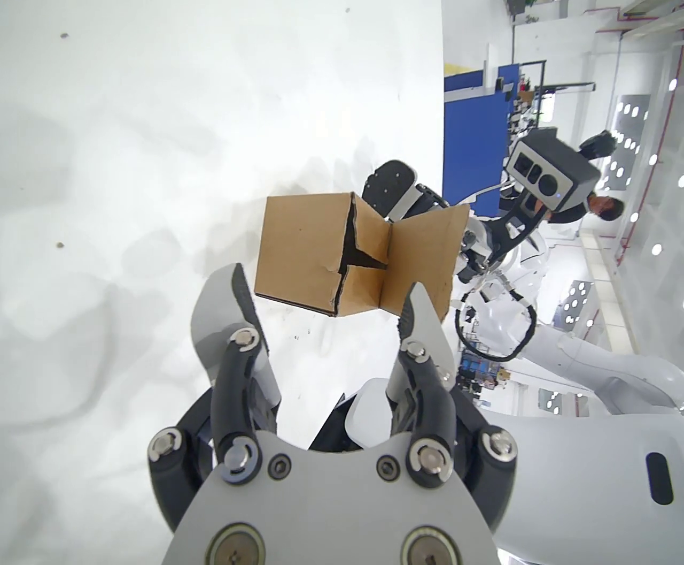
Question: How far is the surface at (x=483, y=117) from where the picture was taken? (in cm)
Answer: 95.0 cm

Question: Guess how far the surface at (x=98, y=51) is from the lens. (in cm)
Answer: 10.6 cm

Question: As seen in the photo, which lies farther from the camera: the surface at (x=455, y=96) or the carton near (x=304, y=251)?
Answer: the surface at (x=455, y=96)

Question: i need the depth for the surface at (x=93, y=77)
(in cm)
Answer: 10.8 cm

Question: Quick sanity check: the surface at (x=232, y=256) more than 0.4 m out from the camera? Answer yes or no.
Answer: no

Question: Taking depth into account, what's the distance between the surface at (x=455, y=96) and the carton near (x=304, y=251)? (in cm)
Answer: 295.8 cm

